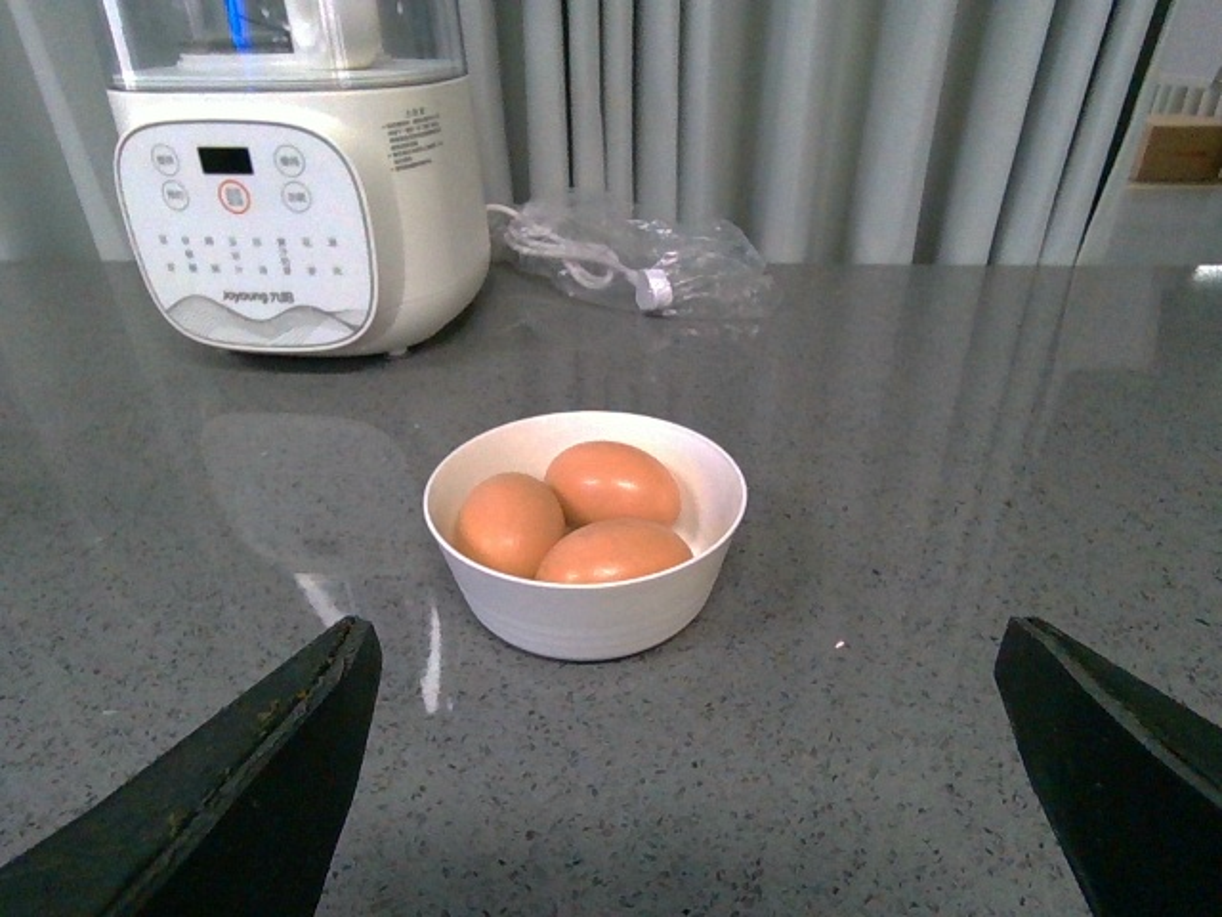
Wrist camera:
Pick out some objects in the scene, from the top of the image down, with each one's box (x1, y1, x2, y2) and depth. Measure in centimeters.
white kitchen appliance: [99, 0, 489, 355]; 40.2 cm
grey curtain: [0, 0, 1155, 264]; 65.7 cm
clear plastic bag: [489, 191, 771, 319]; 60.9 cm
white cable: [487, 204, 672, 311]; 60.3 cm
white bowl: [424, 411, 747, 661]; 24.2 cm
brown egg: [544, 441, 680, 527]; 29.6 cm
brown egg: [453, 472, 565, 579]; 26.8 cm
brown egg: [537, 518, 693, 585]; 25.1 cm

